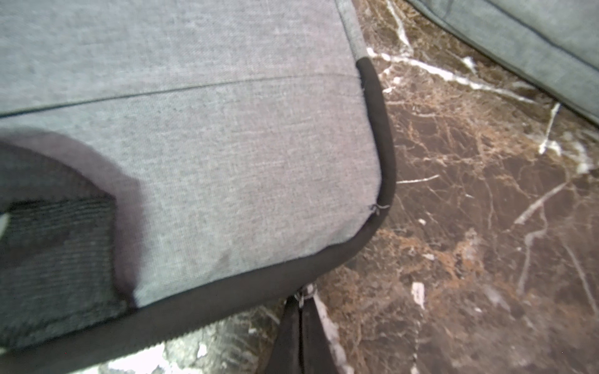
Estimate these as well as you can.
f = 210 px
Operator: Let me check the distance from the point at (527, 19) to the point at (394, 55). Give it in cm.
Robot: 6.4 cm
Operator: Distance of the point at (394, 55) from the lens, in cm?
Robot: 13.1 cm
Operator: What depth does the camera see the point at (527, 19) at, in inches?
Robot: 4.3 in
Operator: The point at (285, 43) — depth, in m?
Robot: 0.094 m
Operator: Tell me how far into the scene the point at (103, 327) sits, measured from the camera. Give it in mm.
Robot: 71 mm
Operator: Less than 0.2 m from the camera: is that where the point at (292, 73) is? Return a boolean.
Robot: True
